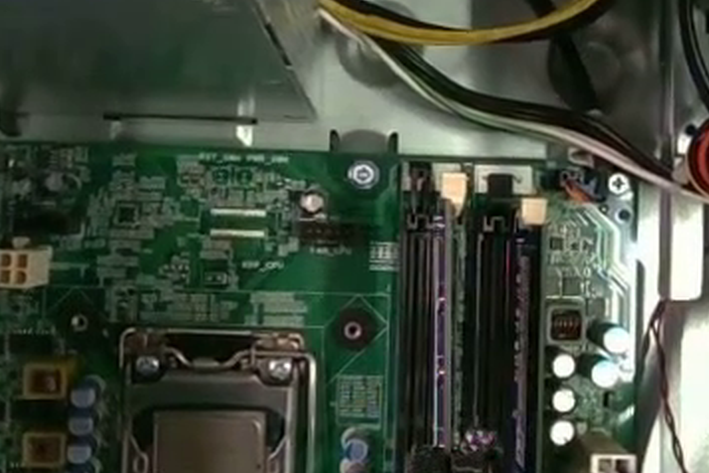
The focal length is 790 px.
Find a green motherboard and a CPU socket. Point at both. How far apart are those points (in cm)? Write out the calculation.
Green motherboard: pixel (70, 368), depth ≈ 21.6 cm
CPU socket: pixel (219, 404), depth ≈ 21.4 cm
Difference in the image plane ≈ 4.3 cm
Depth difference = 21.6 - 21.4 = 0.2 cm
Distance = √(difference in the image plane² + depth difference²) = √(4.3² + 0.2²) = 4.3 cm
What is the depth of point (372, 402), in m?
0.22
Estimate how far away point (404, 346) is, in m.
0.22
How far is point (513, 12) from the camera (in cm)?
23.9
